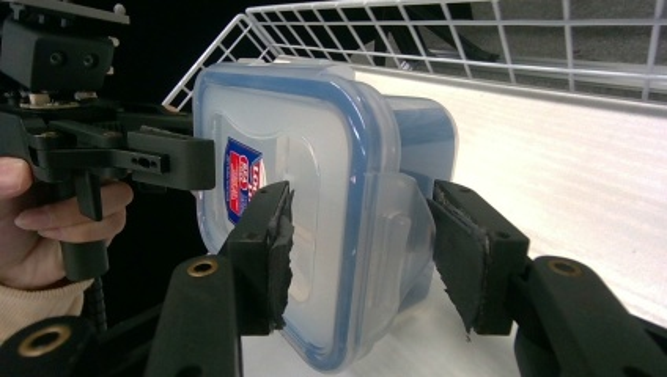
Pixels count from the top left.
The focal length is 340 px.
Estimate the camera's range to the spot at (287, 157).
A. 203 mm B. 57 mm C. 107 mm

C

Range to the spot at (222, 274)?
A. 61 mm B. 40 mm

A

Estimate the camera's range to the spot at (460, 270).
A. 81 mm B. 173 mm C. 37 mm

A

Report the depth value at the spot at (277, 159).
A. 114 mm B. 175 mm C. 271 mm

A

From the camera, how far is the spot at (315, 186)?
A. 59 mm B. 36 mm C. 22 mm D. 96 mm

D

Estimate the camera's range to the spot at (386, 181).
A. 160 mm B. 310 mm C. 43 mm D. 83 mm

D

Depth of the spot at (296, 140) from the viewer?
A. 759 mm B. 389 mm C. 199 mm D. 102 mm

D

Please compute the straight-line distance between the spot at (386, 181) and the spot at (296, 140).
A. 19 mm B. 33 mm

B

